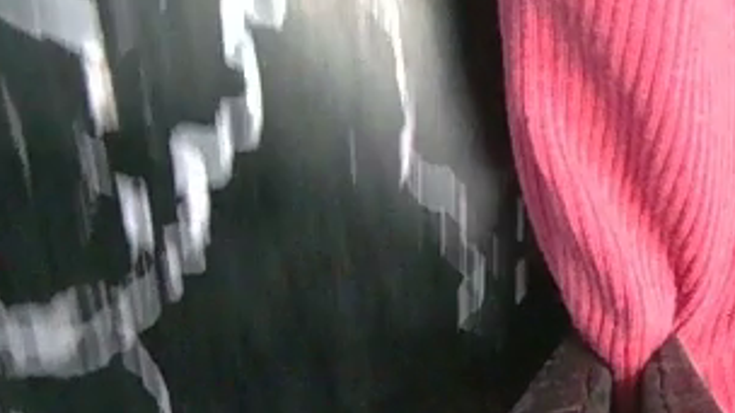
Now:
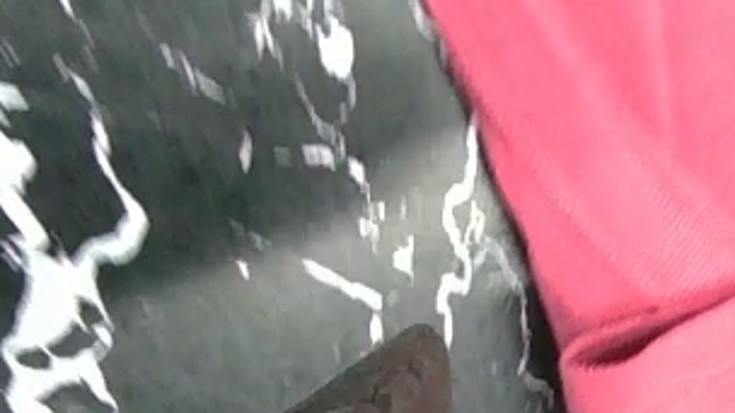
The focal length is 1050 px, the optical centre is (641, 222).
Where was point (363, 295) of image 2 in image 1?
[60, 22]
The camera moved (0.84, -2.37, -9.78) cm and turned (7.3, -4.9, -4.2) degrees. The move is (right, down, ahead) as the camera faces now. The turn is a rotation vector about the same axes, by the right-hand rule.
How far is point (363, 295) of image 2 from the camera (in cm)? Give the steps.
Match in image 1: (60, 22)
Lens distortion: small
Without the rotation = (60, 22) rotated by (-7.3, 4.9, 4.2) degrees = (191, 127)
Parallax in x = 191 − 363 = -172 px
Pixels from centre = 191 − 641 = -450 px
Depth = (focal length × move right − pixels from centre × move ahead) ÷ parallax = (1050 × 0.84 − (-450) × (-9.78)) ÷ (-172) = (882 − 4401) ÷ (-172) = -3519 ÷ (-172) = 20.5 cm
